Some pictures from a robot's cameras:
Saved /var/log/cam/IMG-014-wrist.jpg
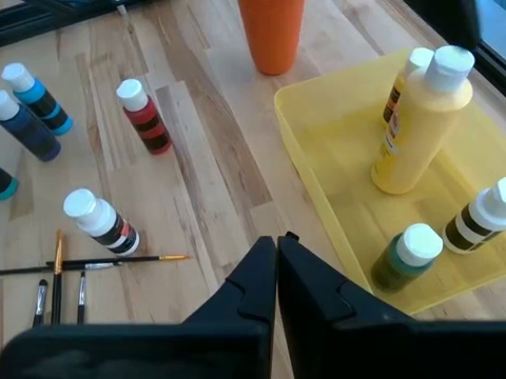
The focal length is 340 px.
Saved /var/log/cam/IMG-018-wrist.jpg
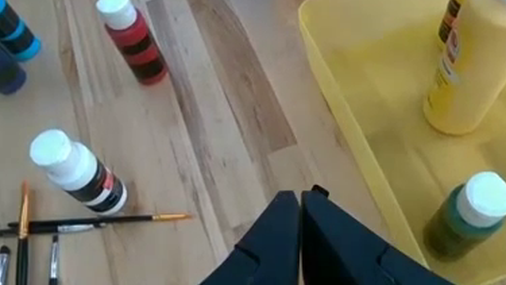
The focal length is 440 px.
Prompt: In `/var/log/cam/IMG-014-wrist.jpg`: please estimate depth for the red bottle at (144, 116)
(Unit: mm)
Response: 371 millimetres

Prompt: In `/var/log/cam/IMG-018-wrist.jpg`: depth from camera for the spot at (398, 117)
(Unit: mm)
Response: 383 millimetres

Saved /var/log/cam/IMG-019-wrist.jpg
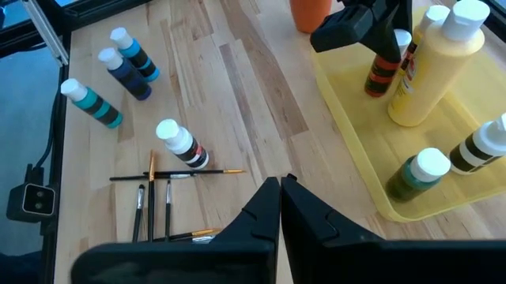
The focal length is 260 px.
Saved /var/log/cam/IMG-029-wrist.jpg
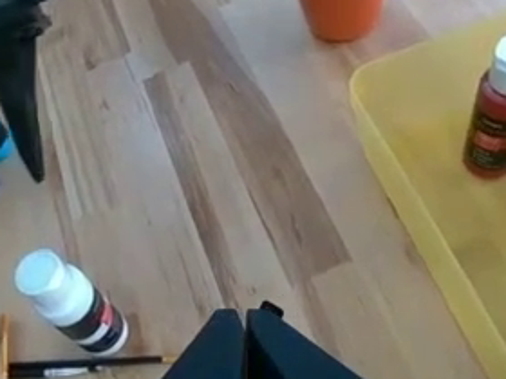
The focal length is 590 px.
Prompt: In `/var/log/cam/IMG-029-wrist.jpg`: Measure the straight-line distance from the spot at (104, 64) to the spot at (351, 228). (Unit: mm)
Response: 278 millimetres

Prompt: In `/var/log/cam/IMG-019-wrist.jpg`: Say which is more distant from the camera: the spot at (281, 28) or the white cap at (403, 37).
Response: The spot at (281, 28)

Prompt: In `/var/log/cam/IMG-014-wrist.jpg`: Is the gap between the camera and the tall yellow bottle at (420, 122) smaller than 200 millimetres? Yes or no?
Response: No

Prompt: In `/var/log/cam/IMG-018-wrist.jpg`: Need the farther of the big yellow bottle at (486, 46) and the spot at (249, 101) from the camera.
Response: The spot at (249, 101)

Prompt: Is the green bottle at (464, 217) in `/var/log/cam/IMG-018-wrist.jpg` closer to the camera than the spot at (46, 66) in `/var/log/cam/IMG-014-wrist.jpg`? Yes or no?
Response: Yes

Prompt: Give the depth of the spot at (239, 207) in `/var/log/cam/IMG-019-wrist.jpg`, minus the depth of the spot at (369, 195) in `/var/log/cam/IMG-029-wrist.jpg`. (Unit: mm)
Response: -63 millimetres

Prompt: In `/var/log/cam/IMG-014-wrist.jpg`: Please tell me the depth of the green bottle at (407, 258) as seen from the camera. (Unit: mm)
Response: 251 millimetres

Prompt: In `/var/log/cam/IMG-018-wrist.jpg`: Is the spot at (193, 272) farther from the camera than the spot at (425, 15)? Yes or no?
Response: No

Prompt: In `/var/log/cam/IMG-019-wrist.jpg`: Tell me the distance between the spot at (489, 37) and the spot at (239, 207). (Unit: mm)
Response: 454 millimetres

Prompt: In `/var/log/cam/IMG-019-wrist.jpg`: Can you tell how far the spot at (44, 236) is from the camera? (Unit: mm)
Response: 376 millimetres

